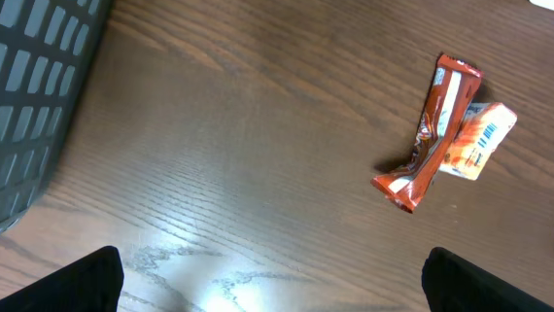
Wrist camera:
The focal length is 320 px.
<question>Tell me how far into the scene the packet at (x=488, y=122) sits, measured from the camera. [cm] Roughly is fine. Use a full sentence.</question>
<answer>The z-distance from the camera to the packet at (x=488, y=122) is 30 centimetres.</answer>
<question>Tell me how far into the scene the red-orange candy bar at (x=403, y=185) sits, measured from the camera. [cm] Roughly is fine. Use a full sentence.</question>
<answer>The z-distance from the camera to the red-orange candy bar is 31 centimetres.</answer>
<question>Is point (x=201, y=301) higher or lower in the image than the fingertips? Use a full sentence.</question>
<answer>In the image, point (x=201, y=301) appears lower than the fingertips.</answer>
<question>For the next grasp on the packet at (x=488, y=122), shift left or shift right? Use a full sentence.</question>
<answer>To line up with the packet at (x=488, y=122), the gripper must shift right.</answer>
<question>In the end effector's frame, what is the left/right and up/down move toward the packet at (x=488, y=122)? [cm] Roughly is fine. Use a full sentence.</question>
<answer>Aligning the claw with the packet at (x=488, y=122) in the gripper's own frame takes 21 centimetres to the right and 3 centimetres down.</answer>
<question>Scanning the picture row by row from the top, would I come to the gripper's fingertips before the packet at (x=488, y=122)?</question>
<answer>No.</answer>
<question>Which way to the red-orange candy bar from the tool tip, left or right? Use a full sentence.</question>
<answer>The red-orange candy bar lies to the gripper's right.</answer>
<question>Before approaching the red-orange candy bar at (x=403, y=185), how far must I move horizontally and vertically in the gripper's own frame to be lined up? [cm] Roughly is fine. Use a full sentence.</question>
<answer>To center the red-orange candy bar at (x=403, y=185) on the tool axis, the gripper moves 13 centimetres to the right and 9 centimetres down.</answer>
